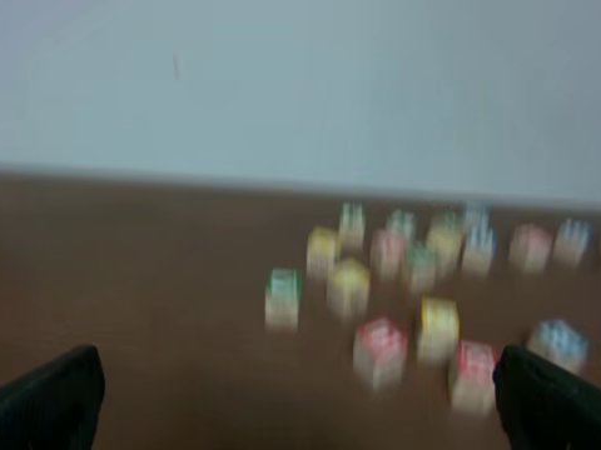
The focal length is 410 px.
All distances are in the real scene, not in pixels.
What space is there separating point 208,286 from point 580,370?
0.35 m

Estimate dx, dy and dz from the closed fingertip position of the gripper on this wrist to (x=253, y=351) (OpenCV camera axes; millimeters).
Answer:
(-38, 74, 250)

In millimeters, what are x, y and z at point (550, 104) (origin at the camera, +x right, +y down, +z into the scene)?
(342, -166, 557)

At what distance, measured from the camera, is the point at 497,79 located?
543 mm

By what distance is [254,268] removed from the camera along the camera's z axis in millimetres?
449

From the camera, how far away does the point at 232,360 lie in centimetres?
33.6

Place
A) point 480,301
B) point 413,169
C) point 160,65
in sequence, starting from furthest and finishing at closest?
point 413,169
point 160,65
point 480,301

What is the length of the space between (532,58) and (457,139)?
0.13 meters

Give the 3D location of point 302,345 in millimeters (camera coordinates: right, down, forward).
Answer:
(1, 105, 354)

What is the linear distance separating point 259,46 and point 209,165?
0.19m

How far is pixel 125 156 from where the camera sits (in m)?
0.62

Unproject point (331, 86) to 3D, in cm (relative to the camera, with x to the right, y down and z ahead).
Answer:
(4.1, -18.9, 55.7)

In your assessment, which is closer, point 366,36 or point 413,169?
point 366,36

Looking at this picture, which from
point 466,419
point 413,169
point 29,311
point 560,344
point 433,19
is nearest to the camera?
point 466,419

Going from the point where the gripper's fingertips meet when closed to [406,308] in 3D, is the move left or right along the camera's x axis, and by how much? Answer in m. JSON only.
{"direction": "right", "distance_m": 0.107}

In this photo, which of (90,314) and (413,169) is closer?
(90,314)

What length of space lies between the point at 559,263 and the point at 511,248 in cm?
6.0

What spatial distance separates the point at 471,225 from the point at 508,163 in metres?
0.16

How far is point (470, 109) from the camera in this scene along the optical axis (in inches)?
22.20

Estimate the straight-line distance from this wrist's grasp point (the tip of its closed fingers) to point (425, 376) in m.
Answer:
0.27

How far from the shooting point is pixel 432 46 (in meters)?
0.53

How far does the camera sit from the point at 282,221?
538mm

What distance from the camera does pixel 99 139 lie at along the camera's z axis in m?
0.61

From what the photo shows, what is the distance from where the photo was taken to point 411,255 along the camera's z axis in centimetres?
43.1

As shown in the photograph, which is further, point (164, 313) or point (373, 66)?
point (373, 66)

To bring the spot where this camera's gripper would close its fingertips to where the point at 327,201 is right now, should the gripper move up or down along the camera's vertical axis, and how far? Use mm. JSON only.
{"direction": "up", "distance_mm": 68}

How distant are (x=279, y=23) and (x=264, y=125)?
5.38 inches
